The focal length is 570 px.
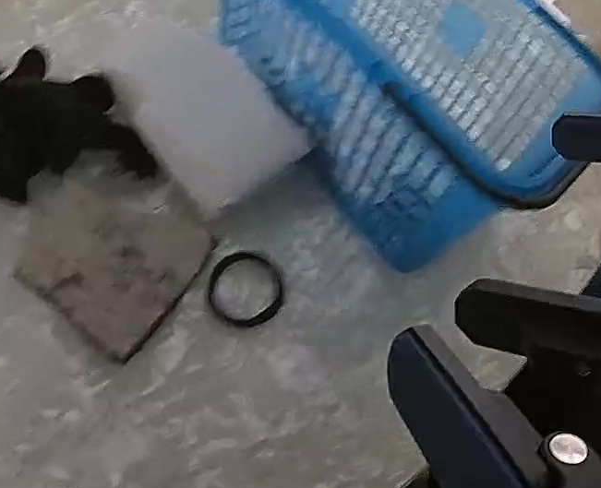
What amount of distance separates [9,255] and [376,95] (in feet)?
0.72

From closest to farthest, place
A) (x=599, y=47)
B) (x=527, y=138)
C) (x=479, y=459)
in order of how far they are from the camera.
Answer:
(x=479, y=459) → (x=527, y=138) → (x=599, y=47)

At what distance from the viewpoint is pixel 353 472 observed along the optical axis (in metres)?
0.29

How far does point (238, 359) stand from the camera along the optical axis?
30.5 centimetres

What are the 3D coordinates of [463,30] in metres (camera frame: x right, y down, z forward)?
(0.129, -0.149, 0.389)

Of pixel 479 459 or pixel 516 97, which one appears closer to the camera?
pixel 479 459

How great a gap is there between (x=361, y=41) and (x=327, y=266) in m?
0.14

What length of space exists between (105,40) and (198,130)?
5.40 inches

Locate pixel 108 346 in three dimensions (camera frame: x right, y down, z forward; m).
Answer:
(-0.097, 0.055, 0.278)

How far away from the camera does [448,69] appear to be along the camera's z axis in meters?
0.41

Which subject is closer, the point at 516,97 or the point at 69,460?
the point at 69,460

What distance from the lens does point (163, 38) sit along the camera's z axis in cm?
33.1

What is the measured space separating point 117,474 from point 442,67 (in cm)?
35.6

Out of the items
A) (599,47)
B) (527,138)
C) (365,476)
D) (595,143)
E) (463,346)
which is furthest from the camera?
(599,47)

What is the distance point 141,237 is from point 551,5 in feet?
1.88

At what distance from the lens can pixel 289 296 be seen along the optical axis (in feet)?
1.09

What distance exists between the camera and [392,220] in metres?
0.33

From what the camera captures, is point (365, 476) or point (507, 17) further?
point (507, 17)

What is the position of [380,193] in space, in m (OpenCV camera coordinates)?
(0.047, -0.028, 0.325)

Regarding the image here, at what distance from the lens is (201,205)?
32.6 centimetres

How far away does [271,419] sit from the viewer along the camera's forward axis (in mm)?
295

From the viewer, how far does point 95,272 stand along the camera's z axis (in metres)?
0.29
